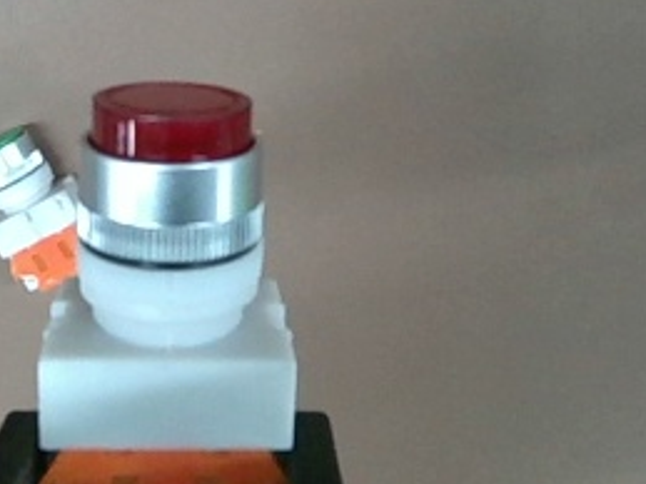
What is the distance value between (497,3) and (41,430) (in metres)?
0.318

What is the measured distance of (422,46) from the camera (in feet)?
1.351

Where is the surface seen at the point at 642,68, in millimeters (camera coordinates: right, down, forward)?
(138, -76, 430)

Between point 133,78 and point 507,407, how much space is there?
0.768 feet

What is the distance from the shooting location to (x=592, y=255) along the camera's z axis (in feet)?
1.499

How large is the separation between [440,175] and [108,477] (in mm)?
302

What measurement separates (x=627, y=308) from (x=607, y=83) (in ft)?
0.352

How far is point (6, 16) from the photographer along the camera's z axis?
379mm

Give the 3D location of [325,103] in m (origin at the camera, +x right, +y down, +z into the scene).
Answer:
(0.000, -0.060, 0.413)

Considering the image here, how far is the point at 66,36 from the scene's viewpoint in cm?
38.6

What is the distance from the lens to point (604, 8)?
41.9cm

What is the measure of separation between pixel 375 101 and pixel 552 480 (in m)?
0.210

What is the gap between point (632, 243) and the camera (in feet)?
1.502

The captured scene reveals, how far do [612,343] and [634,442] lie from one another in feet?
0.181

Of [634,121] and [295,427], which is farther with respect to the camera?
[634,121]

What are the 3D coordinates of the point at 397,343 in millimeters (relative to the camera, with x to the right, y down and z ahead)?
(33, 45, 456)

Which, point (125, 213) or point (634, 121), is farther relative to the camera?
point (634, 121)

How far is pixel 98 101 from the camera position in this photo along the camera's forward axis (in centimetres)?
14.2

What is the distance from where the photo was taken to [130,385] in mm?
144

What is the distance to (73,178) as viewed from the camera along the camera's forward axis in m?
0.399
